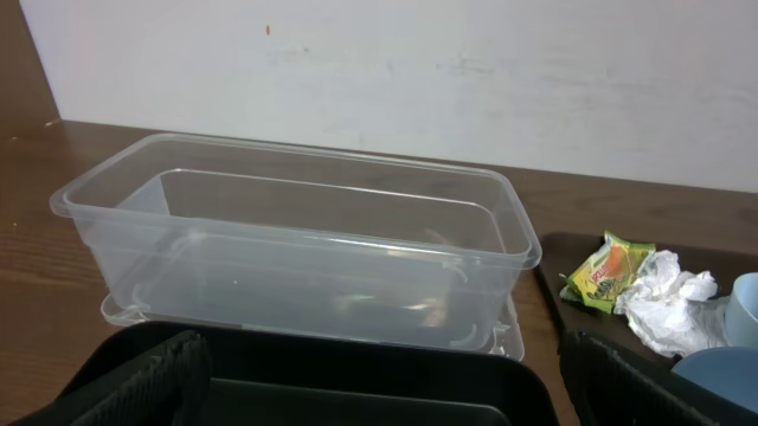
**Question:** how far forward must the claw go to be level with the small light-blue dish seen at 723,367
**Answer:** 112 mm.

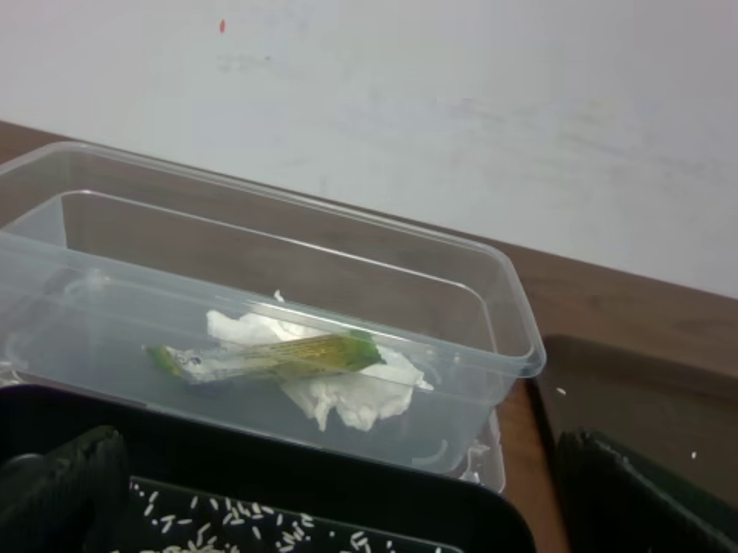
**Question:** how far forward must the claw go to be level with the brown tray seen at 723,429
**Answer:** 230 mm.

